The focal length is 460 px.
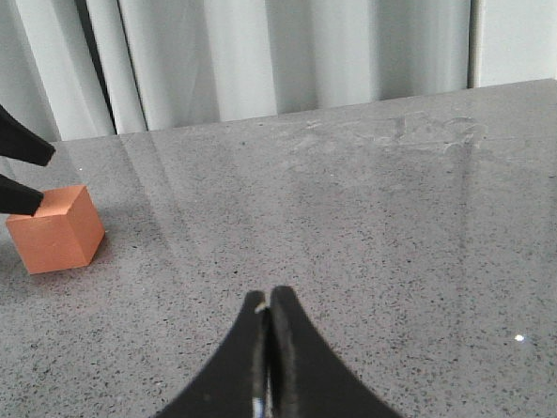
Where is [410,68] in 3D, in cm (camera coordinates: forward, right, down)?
(72.3, 20.4, -21.9)

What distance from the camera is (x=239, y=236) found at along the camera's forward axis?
45.9cm

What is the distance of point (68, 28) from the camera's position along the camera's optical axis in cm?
69.5

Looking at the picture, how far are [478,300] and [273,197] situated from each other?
0.797 ft

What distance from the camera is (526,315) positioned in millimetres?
324

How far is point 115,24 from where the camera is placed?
2.278 feet

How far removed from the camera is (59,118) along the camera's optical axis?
795 mm

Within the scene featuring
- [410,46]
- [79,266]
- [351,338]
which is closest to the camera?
[351,338]

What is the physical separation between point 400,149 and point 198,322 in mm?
344

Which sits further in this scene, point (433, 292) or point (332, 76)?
point (332, 76)

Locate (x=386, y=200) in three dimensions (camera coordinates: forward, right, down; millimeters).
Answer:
(479, 111, -9)

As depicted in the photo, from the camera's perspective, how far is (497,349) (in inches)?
11.93

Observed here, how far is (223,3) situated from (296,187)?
1.099 ft

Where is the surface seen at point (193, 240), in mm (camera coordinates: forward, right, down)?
(464, -86, 32)

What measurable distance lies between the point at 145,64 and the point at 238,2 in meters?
0.175

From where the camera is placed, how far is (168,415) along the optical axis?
65mm

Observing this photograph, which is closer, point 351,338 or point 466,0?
point 351,338

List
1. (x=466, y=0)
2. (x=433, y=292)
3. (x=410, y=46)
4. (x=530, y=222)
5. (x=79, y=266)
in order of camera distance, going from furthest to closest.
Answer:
(x=410, y=46) > (x=466, y=0) > (x=79, y=266) > (x=530, y=222) > (x=433, y=292)

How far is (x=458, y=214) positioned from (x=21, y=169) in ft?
2.059

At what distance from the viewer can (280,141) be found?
25.90 inches

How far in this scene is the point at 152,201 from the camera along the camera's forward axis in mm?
554

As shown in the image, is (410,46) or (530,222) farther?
(410,46)

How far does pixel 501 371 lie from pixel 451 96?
1.688 ft
